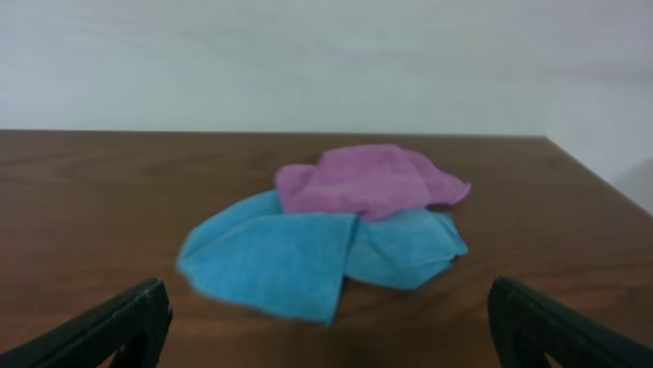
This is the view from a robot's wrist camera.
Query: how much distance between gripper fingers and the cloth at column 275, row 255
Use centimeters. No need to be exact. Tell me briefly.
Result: Roughly 23 cm.
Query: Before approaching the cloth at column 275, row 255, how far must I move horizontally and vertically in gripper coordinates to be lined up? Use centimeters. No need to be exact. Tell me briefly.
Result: Shift 5 cm to the left and 12 cm down.
